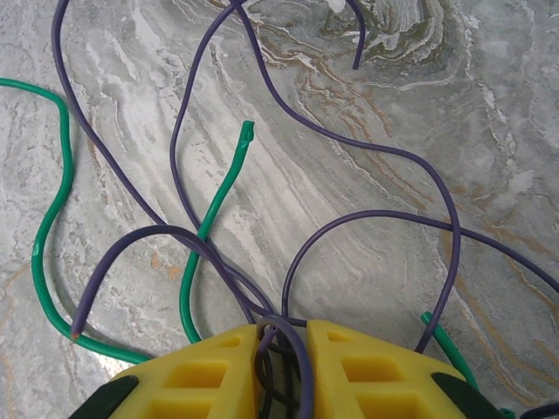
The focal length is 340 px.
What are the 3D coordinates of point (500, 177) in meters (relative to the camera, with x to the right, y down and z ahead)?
(0.070, -0.010, 0.107)

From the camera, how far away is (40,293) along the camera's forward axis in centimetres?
10.9

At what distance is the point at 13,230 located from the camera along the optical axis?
0.12 m

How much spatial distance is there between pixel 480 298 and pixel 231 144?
0.09 meters

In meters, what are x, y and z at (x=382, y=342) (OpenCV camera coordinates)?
(0.023, 0.030, 0.077)

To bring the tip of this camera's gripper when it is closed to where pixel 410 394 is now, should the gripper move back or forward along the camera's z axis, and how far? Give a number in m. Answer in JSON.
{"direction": "back", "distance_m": 0.035}

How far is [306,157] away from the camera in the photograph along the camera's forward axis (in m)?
0.12

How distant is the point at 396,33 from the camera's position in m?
0.13

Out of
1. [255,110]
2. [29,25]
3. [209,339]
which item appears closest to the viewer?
[209,339]

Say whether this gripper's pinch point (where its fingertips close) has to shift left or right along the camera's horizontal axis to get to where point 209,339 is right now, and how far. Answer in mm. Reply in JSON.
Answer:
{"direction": "left", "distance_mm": 18}

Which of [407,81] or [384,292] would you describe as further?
[407,81]

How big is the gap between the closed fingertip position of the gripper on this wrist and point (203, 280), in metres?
0.03

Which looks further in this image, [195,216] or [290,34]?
[290,34]

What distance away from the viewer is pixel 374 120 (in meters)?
0.12

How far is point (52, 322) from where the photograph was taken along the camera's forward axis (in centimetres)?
10.6

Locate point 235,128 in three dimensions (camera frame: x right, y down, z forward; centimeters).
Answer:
(-1.6, -2.9, 12.4)

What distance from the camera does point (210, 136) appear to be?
4.87 inches

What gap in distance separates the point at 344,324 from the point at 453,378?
0.04 metres

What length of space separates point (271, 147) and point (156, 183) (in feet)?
0.14

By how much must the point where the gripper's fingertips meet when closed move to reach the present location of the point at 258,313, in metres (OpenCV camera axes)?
(-0.008, -0.005, 0.007)

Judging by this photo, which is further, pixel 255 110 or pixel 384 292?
pixel 255 110

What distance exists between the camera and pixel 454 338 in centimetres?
9.4

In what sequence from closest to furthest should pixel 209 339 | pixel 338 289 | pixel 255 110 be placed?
pixel 209 339 < pixel 338 289 < pixel 255 110

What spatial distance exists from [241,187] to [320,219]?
2.9 cm

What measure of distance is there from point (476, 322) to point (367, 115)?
7.3cm

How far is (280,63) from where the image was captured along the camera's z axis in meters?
0.13

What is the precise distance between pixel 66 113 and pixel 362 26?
121mm
